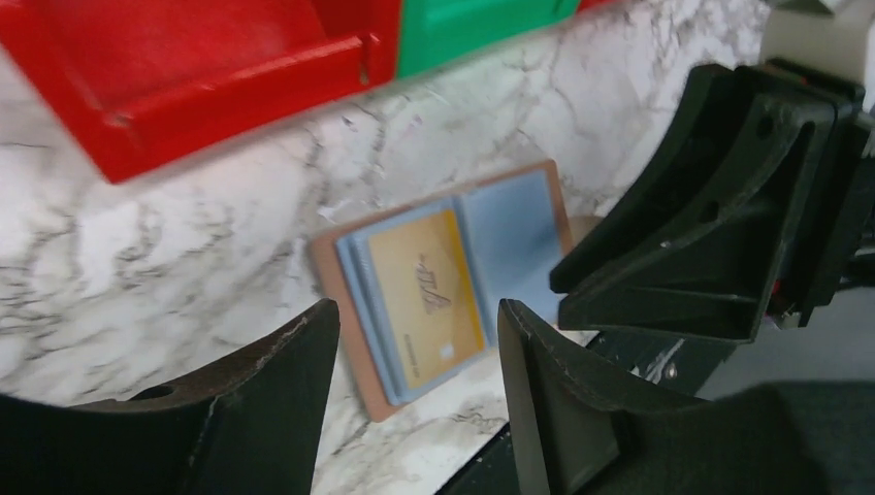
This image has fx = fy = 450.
I want to know the distance between the gripper fingertips and the gold-toned credit card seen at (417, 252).
8.7 centimetres
